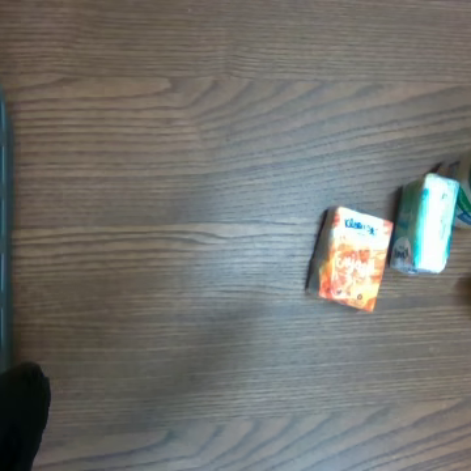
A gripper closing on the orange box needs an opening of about 6 centimeters.
